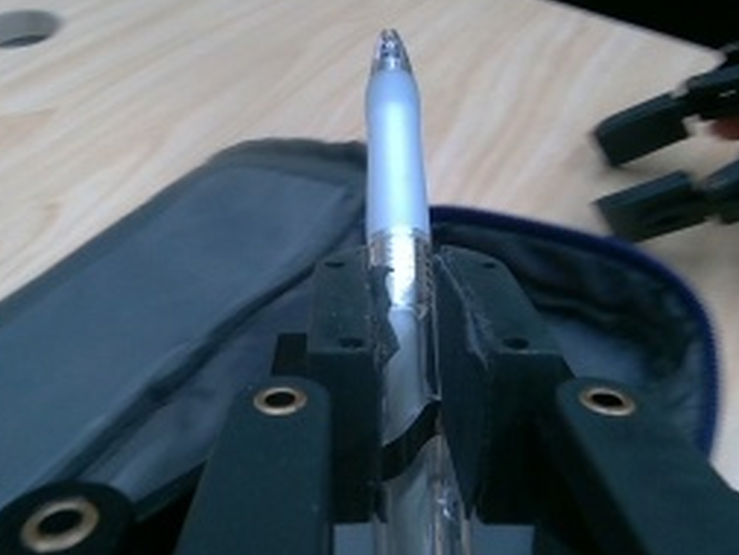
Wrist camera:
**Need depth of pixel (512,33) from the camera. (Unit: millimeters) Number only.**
406

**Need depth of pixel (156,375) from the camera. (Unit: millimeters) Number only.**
173

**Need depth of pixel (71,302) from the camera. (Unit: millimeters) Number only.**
214

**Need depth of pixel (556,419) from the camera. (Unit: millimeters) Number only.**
72

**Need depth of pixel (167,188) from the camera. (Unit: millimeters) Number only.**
271

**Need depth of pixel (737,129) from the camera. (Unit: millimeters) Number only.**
288

